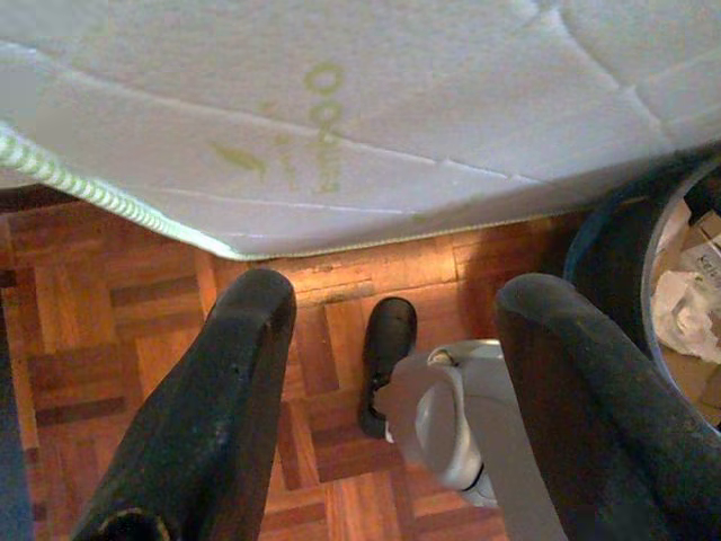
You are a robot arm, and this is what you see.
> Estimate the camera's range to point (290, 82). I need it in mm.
around 177 mm
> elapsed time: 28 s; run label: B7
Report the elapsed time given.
28 s
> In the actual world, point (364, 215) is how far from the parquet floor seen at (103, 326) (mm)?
around 437 mm
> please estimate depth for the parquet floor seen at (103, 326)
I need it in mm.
around 644 mm
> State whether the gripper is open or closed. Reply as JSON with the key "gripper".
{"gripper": "open"}
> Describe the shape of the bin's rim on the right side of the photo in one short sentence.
The bin's rim is round and curved.
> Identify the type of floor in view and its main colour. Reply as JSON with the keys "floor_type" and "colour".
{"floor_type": "wood parquet", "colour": "reddish brown"}
